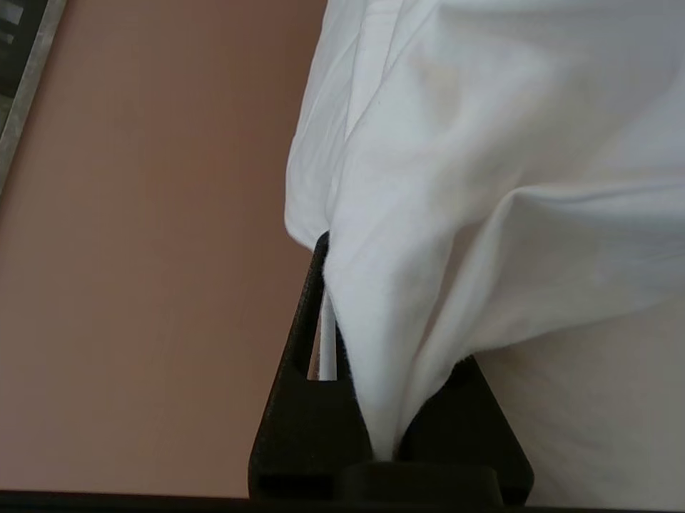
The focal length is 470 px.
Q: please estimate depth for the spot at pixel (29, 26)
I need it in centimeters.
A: It's roughly 143.5cm from the lens.
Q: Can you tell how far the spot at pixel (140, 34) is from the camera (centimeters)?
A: 146.4cm.
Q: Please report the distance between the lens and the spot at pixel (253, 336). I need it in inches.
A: I'd estimate 58.9in.
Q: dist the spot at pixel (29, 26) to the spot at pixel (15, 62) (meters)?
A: About 0.128m, straight-line.
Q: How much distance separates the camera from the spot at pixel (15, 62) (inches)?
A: It's roughly 56.0in from the lens.
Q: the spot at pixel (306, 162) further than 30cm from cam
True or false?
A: True.
